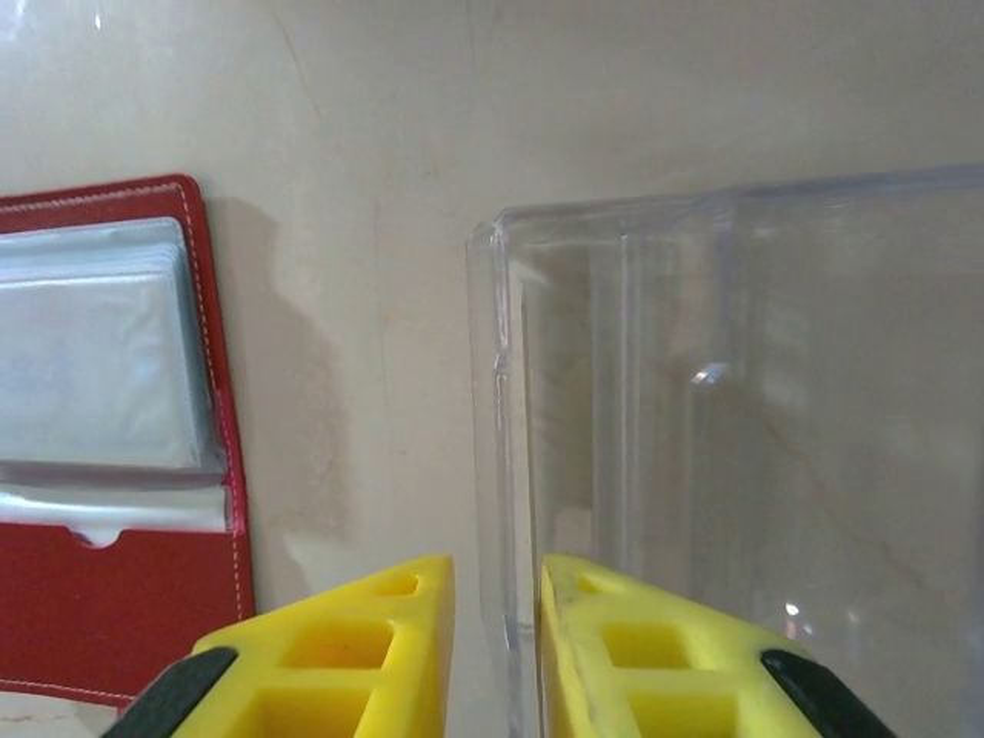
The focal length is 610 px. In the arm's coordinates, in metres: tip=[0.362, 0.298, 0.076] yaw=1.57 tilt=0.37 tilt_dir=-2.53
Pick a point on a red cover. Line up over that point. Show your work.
Red cover: at (94, 618)
Where the gripper would land: (546, 467)
Gap right in the image ~ -0.141 m
Gap up in the image ~ -0.061 m
Image right, in the arm's axes = (cos(yaw), sin(yaw)) = (cos(1.57), sin(1.57)) = (0.001, 1.000)
Image up, in the arm's axes = (-sin(yaw), cos(yaw)) = (-1.000, 0.001)
Move = gap right * image right + gap up * image up = -0.141 * (0.001, 1.000) + (-0.061) * (-1.000, 0.001) = (0.061, -0.141) m
Target = tip + move = (0.362, 0.298) + (0.061, -0.141) = (0.423, 0.157) m
Distance to move = sqrt(0.061**2 + (-0.141)**2) = 0.154 m
Lined up before the move (within 0.02 m)? 0.154 >= 0.02, so no
